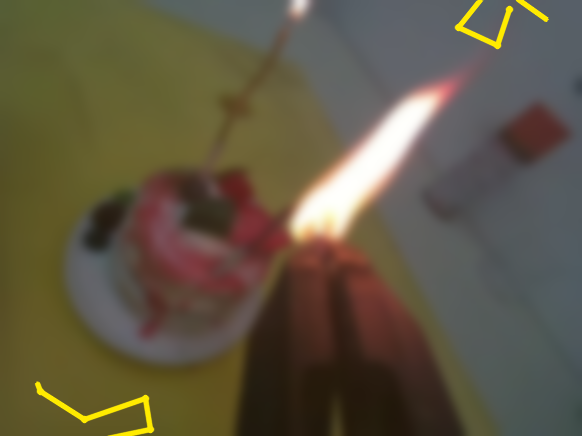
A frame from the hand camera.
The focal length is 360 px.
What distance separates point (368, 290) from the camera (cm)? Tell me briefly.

Point (368, 290) has a depth from the camera of 7.3 centimetres.

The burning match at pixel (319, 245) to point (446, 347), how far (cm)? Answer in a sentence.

Going straight from the burning match at pixel (319, 245) to point (446, 347) covers 31.6 centimetres.

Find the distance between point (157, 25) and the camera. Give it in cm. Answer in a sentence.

Relative to the camera, point (157, 25) sits at a depth of 39.5 centimetres.

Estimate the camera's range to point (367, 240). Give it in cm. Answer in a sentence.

Relative to the camera, point (367, 240) sits at a depth of 37.7 centimetres.

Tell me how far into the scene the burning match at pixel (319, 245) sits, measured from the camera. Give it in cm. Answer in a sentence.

From where the picture was taken, the burning match at pixel (319, 245) is about 9.5 centimetres away.

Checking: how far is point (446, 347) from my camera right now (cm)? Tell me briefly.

From the lens, point (446, 347) is about 34.8 centimetres away.

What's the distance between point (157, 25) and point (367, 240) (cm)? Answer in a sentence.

A string stretched from point (157, 25) to point (367, 240) would measure 33.1 centimetres.

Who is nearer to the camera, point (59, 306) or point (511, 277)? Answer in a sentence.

Between point (511, 277) and point (59, 306), the nearer to the camera turns out to be point (59, 306).

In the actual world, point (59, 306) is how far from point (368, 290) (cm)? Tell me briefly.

The distance from point (59, 306) to point (368, 290) is 18.4 centimetres.

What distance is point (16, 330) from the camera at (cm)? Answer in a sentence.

The estimated depth of point (16, 330) from the camera is 17.4 centimetres.

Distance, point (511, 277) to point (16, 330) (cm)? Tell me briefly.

The distance of point (511, 277) from point (16, 330) is about 53.7 centimetres.

